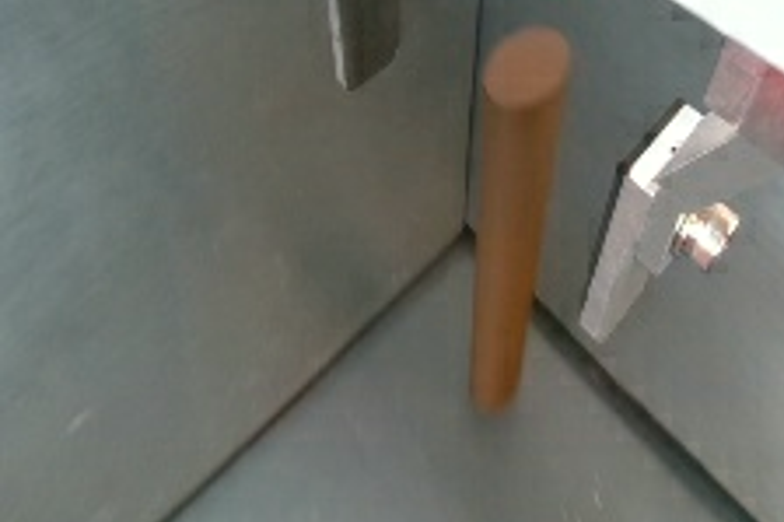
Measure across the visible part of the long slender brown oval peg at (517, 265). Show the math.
Real size ~ 14.8 cm
Edges: (512, 398), (528, 31)
Size in the image = sqrt((528 - 512)**2 + (398 - 31)**2) = 367 px
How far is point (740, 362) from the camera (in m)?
0.249
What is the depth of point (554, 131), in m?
0.179
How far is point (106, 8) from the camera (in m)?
0.237
